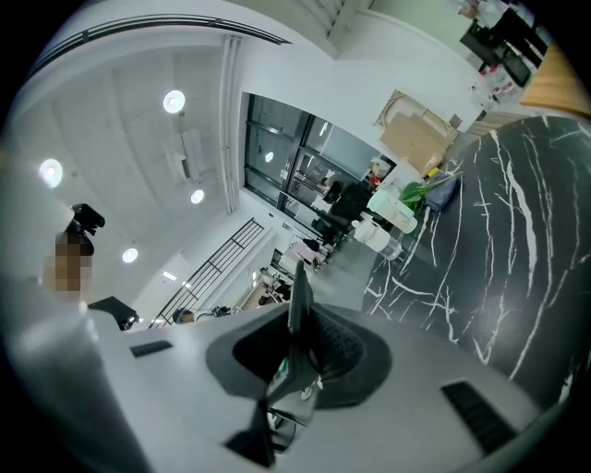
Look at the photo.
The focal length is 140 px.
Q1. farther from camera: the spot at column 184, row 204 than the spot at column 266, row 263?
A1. no

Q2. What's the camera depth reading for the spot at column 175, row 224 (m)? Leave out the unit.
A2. 3.86

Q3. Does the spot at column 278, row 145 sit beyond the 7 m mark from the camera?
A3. no

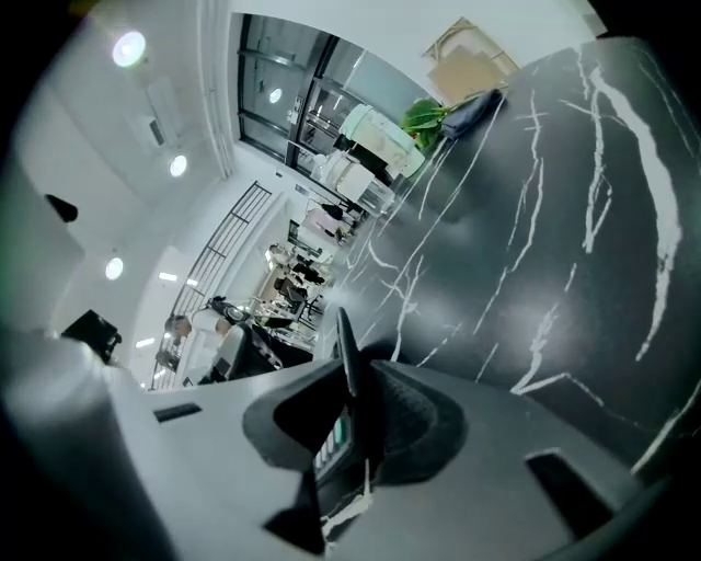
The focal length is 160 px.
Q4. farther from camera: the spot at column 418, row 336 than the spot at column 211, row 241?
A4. no

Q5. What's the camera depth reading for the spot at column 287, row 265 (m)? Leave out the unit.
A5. 4.17

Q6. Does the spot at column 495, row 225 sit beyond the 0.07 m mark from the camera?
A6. yes

